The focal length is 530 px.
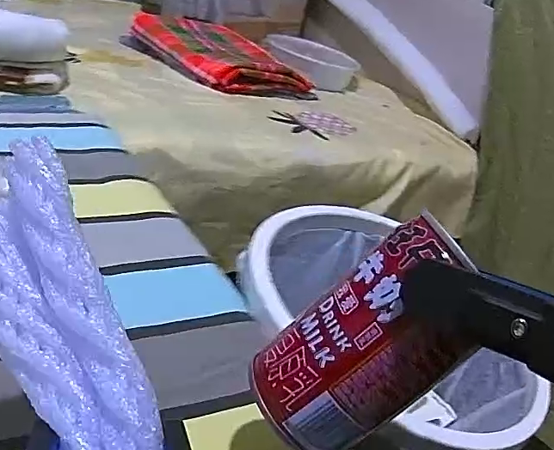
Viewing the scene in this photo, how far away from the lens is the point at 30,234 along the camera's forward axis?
121 millimetres

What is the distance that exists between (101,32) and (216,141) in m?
0.60

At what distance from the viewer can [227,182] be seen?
697 mm

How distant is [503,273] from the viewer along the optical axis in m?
1.08

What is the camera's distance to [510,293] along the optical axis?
137 mm

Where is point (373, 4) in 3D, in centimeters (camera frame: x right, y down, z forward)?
(28.8, -57.8, 131.5)

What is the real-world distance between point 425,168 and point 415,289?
2.839 feet

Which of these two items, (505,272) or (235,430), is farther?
(505,272)

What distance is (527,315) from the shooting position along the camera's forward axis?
0.13 metres

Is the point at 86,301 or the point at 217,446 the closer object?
the point at 86,301

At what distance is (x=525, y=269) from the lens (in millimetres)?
1042

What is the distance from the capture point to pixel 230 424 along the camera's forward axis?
22.3 centimetres

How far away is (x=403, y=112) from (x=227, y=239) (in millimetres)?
655

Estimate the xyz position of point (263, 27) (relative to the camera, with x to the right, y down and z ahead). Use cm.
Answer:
(-0.9, -52.4, 135.6)

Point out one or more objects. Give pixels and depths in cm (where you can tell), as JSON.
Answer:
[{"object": "red milk can", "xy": [364, 349], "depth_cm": 16.2}, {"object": "white trash bin", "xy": [299, 229], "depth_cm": 41.3}, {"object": "white foam net sleeve", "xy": [58, 332]}]

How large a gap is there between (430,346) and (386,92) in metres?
1.22

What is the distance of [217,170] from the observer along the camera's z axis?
2.261 feet

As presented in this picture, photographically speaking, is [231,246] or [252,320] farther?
[231,246]
